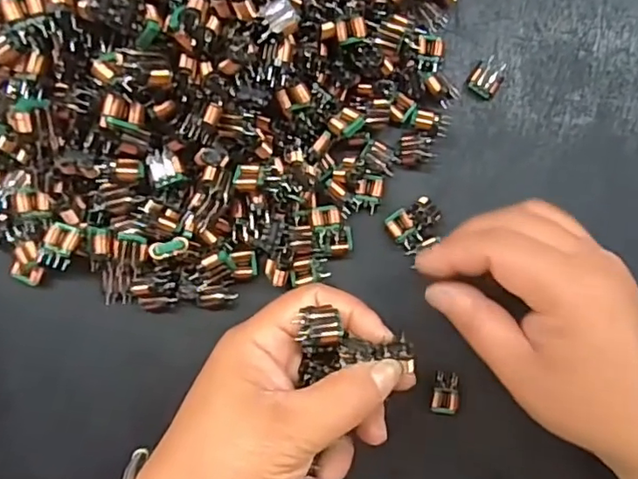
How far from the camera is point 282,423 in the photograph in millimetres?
219

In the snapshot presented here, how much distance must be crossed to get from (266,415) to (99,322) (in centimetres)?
12.6

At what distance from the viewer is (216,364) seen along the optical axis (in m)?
0.244

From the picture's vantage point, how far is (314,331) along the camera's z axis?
0.237 meters

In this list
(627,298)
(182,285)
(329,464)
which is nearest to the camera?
(627,298)

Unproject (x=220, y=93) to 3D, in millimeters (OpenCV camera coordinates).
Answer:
(-38, -61, 238)

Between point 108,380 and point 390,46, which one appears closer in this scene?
point 390,46

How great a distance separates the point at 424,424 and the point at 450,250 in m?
0.116

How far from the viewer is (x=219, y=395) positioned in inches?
9.19

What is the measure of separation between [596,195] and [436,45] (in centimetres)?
11.8

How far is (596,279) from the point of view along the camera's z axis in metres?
0.210

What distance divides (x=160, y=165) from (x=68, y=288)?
0.302 ft

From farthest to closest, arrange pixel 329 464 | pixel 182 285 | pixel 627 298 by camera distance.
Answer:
pixel 182 285 → pixel 329 464 → pixel 627 298

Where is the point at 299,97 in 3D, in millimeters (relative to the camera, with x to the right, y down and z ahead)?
(-7, -63, 250)

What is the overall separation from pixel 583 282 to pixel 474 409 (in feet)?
0.411

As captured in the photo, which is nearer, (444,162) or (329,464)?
(329,464)

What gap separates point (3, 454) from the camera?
0.302 m

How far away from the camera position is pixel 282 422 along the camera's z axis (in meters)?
0.220

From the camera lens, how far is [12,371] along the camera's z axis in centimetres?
30.9

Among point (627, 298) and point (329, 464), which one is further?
point (329, 464)

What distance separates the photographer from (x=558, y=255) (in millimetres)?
214

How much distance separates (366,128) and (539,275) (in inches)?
4.54

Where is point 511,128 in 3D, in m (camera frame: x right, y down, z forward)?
(0.104, -0.060, 0.290)
